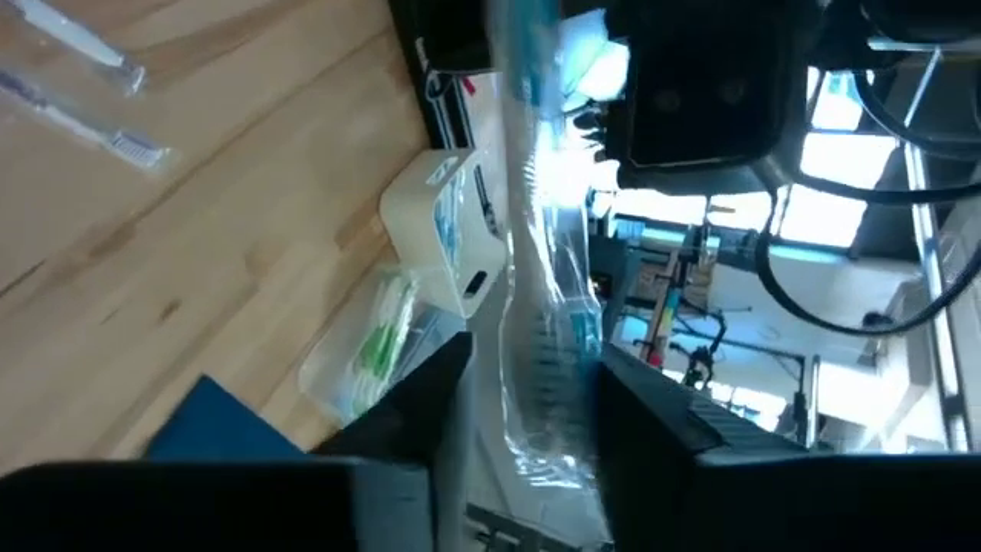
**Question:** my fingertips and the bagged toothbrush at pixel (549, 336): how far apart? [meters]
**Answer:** 0.013 meters, roughly.

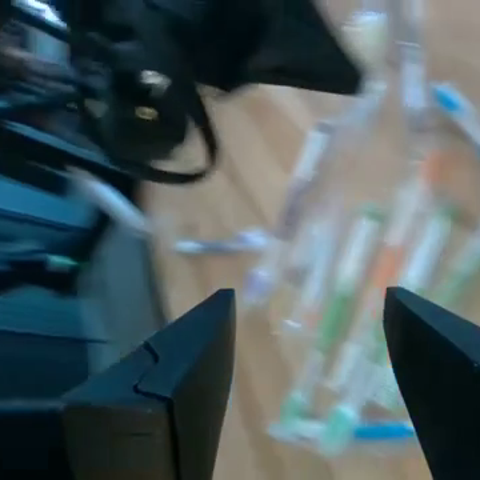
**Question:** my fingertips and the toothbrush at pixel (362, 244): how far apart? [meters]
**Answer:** 0.238 meters, roughly.

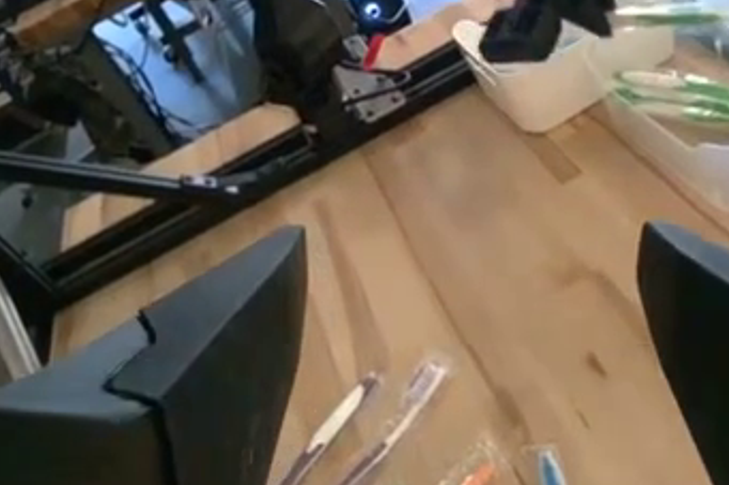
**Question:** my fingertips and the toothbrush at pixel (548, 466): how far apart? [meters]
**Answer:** 0.388 meters, roughly.

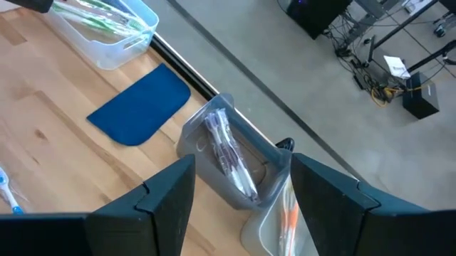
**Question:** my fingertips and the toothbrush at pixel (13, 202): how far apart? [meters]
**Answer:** 0.364 meters, roughly.

